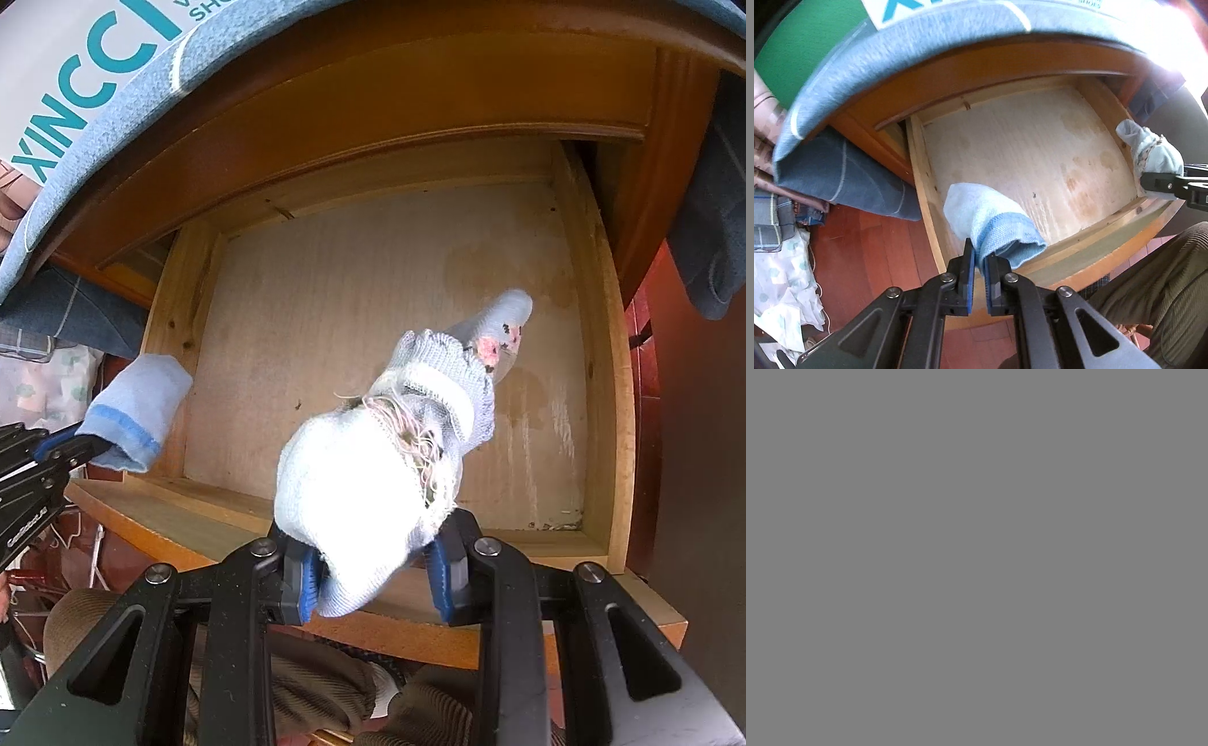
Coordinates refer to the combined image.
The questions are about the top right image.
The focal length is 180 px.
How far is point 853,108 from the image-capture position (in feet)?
0.366

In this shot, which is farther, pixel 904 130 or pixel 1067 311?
pixel 904 130

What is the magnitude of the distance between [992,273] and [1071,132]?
0.935ft

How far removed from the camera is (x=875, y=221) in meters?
0.529

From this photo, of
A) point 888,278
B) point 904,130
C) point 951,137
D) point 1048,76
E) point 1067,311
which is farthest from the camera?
point 888,278

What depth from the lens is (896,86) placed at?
11.4 centimetres

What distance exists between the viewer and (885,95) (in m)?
0.118

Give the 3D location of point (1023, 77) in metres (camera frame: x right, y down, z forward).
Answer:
(0.041, -0.105, 0.145)

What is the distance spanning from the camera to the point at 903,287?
0.445 metres

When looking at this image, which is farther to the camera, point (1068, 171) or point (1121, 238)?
point (1068, 171)

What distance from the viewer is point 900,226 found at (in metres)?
0.514

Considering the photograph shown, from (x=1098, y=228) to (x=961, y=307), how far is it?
0.690 feet

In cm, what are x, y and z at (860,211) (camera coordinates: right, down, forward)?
(-46.2, 9.8, 54.9)

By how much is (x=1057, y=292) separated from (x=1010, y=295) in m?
0.022

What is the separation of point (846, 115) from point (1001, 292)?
178mm

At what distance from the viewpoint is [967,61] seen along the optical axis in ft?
0.378

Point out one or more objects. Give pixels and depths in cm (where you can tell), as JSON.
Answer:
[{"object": "blue cloth", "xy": [913, 42]}, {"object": "light blue folded garment", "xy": [986, 215], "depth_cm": 11.3}, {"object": "wooden drawer", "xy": [924, 182], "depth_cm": 21.1}]

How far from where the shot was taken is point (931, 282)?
0.227 ft
